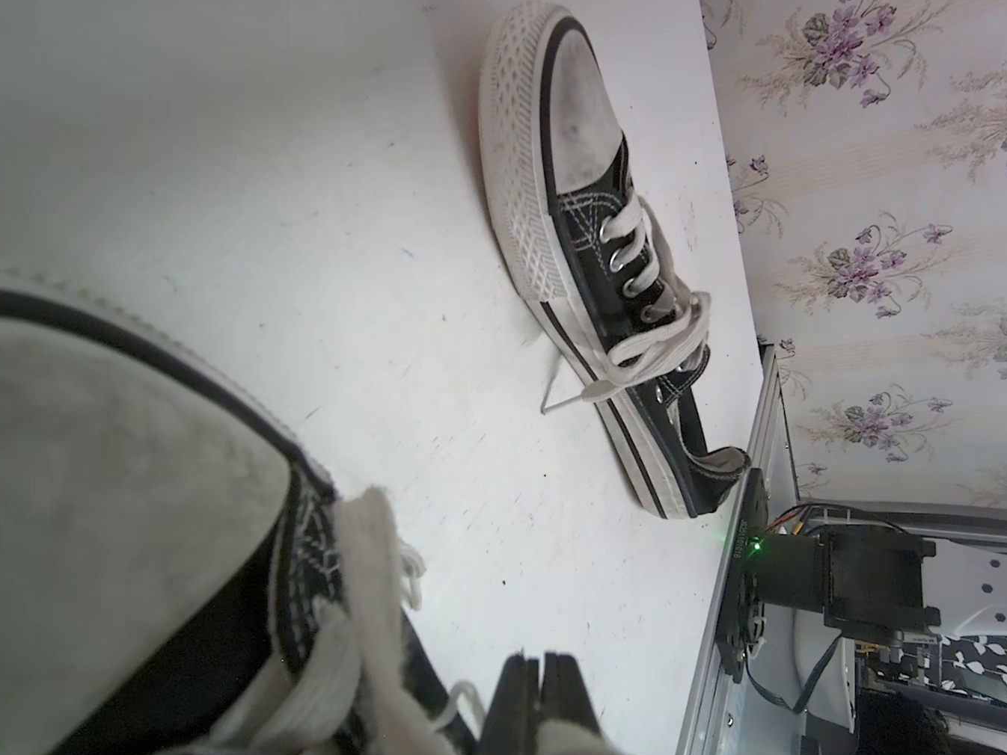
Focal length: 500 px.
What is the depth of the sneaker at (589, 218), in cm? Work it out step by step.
Real size ≈ 23.4 cm
Edges: (531, 2), (671, 517)
Apparent size = √((671 − 531)² + (517 − 2)²) = 534 px
Depth = focal length × real size ÷ apparent size = 500 × 23.4 ÷ 534 = 21.9 cm
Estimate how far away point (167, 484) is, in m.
0.067
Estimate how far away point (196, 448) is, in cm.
7.1
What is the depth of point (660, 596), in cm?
32.4
